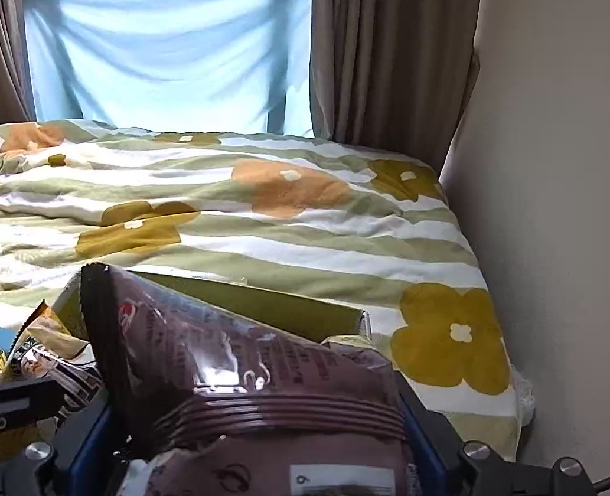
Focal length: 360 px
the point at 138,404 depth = 3.0 in.
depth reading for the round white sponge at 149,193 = Round white sponge not visible.
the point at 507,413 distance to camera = 19.9 in.
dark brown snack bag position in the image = 253,410
